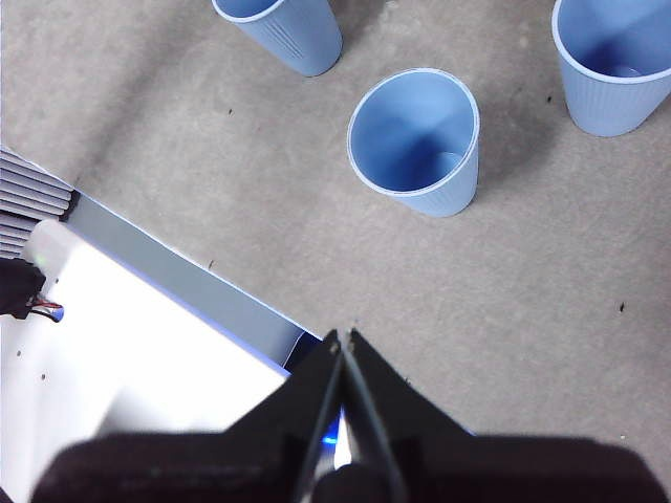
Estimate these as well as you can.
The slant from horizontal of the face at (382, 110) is 88 degrees.
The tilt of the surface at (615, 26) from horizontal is 88 degrees.
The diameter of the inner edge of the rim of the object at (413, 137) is 6.8 centimetres.
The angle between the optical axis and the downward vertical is 25 degrees.
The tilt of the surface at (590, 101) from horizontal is 82 degrees.
